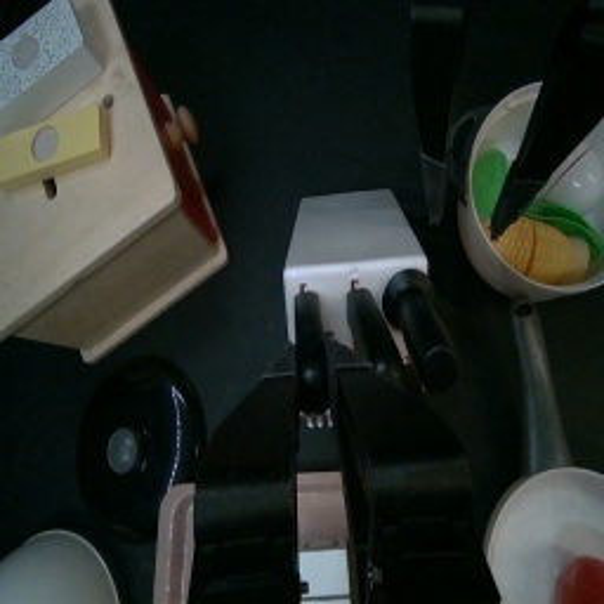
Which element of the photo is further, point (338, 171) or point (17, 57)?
point (338, 171)

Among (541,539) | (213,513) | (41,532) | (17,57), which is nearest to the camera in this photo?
(213,513)

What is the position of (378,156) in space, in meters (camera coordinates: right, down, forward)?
(0.065, -0.096, 0.320)

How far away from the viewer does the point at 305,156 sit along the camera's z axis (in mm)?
329

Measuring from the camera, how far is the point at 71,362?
1.101 feet

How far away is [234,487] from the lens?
7.0cm

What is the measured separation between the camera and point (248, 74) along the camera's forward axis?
34.9 centimetres

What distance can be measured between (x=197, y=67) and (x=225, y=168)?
0.290 feet

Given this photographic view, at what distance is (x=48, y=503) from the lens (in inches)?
12.64

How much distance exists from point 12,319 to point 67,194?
6.2 cm

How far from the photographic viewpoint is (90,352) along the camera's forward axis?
0.324m

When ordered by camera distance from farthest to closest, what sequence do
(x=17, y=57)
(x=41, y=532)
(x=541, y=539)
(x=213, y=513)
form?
(x=41, y=532)
(x=541, y=539)
(x=17, y=57)
(x=213, y=513)

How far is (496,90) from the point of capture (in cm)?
31.1

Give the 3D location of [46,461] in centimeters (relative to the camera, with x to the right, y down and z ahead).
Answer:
(-23.0, 10.5, 32.7)

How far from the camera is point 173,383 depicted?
0.310 metres

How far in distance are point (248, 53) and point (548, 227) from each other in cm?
28.2

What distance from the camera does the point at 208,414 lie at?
311 mm

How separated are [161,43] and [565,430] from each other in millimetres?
440

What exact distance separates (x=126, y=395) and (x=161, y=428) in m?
0.042

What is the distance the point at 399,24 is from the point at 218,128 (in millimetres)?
181

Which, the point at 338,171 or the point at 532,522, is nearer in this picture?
the point at 532,522

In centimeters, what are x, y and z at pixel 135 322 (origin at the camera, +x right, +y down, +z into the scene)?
(-14.5, 1.1, 31.8)

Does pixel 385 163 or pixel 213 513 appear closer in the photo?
pixel 213 513
